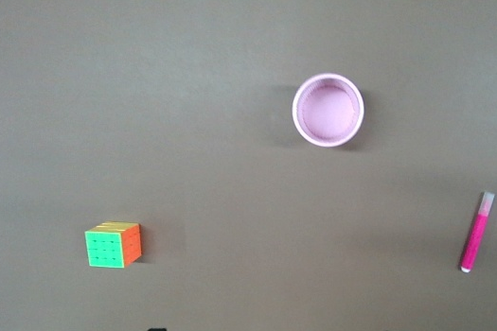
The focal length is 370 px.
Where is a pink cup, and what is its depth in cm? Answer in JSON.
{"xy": [298, 111], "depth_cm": 49.0}
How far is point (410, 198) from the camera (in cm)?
57.9
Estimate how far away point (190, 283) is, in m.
0.650
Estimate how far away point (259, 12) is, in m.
0.530
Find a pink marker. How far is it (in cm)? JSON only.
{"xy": [477, 231], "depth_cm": 57.6}
